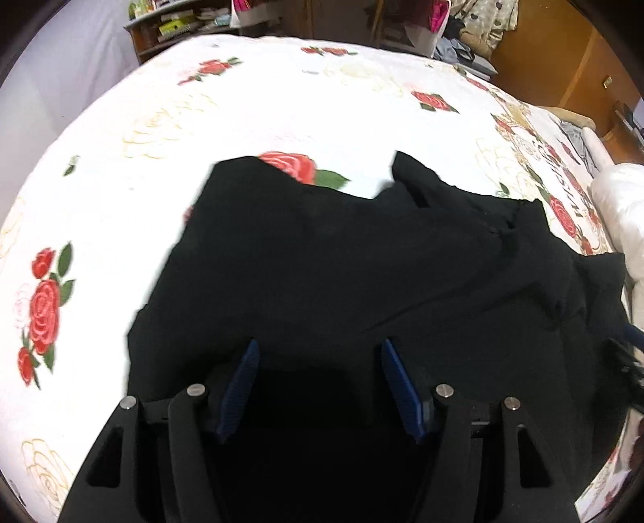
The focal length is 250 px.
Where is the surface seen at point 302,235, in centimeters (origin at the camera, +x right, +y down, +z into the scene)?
(-1.0, -2.5, 15.1)

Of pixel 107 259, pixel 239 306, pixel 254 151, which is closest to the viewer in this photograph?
pixel 239 306

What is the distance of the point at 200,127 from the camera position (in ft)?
0.922

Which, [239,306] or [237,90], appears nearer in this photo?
[239,306]

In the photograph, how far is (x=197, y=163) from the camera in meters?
0.251

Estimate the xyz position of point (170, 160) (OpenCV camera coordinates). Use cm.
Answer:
(-19.1, -14.9, 25.1)

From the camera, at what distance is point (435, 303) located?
0.141m

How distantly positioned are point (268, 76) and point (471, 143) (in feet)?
1.314

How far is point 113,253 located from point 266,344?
0.693ft

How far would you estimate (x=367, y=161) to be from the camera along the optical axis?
0.268 meters

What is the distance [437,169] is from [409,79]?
1.206 ft

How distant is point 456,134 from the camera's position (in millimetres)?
326

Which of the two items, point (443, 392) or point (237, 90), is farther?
point (237, 90)

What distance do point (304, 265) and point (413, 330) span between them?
0.075 meters

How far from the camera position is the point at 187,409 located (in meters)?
0.060

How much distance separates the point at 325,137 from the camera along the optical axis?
281mm

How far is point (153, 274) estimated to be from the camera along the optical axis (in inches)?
7.61
